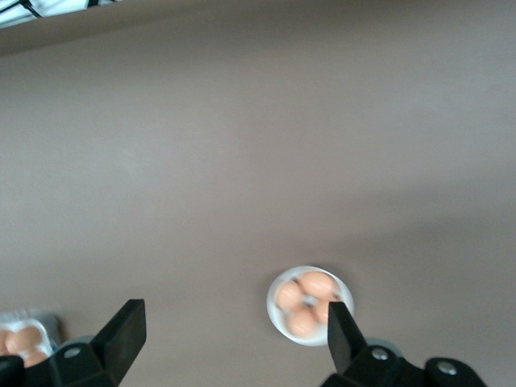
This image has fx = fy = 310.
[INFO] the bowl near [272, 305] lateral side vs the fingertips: right
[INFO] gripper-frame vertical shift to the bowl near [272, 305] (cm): down 14.6
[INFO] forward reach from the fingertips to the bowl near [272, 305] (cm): 30.1
